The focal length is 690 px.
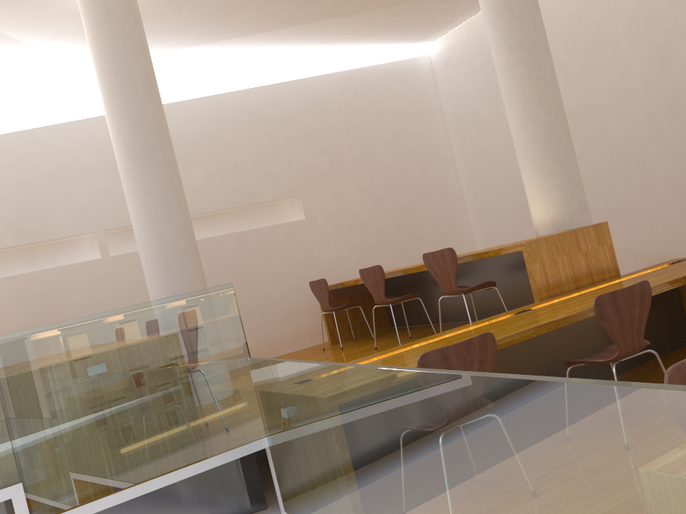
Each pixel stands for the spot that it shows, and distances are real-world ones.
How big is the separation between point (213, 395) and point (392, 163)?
5484 mm

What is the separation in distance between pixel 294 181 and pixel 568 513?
658 cm

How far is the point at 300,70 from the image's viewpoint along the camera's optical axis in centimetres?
805

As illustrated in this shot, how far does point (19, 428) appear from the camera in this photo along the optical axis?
2.83 meters

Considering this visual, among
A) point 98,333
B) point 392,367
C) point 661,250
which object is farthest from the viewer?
point 661,250

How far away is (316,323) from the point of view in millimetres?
7581

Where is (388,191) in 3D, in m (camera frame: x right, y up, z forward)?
(0.55, 0.78, 8.23)

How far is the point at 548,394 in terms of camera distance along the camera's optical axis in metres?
1.30

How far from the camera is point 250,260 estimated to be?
7337 millimetres

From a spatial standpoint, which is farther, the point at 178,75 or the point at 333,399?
the point at 178,75

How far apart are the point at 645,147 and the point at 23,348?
18.1 feet

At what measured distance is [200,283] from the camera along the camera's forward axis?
5.17 m

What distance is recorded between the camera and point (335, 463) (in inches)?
99.1

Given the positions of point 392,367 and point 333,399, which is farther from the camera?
point 333,399

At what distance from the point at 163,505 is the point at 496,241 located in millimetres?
5898

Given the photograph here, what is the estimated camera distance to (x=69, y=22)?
5851 mm

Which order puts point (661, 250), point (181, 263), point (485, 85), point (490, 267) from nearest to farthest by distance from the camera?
point (181, 263)
point (490, 267)
point (661, 250)
point (485, 85)

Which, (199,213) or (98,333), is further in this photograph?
(199,213)

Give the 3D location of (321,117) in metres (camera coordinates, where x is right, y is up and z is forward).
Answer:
(-0.25, 1.59, 7.95)

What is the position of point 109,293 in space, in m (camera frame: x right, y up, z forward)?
(-2.23, -0.35, 6.66)

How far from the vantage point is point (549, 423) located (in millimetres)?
1321

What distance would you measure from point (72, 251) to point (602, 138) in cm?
527

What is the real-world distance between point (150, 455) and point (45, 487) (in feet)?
1.43
